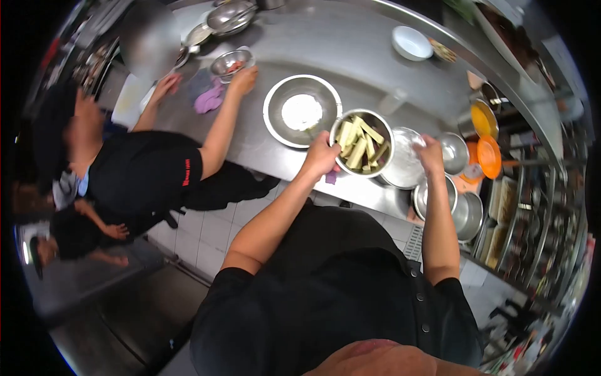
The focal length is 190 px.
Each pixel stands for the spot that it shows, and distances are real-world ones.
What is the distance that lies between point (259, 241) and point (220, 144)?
30.2cm

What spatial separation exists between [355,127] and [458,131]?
57.9cm

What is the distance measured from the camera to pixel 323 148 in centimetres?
40.9

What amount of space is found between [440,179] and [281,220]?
390 mm

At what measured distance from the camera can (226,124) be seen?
509 mm

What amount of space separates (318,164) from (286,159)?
11.95 inches

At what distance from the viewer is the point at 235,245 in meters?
0.39

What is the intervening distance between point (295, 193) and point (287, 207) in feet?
0.11

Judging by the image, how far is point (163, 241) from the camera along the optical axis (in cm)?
170.2

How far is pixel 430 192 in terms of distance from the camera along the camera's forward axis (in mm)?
416

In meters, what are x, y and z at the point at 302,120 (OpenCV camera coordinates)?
(-0.020, -0.238, 0.631)

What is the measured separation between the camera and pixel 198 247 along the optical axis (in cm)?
169.1

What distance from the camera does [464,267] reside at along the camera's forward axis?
1.66m

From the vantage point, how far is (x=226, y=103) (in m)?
0.51

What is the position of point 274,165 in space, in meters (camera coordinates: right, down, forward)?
(-0.119, -0.088, 0.684)

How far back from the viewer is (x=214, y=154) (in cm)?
47.5

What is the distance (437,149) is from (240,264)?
1.741 feet

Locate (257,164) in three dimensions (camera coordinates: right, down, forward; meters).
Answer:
(-0.185, -0.096, 0.686)
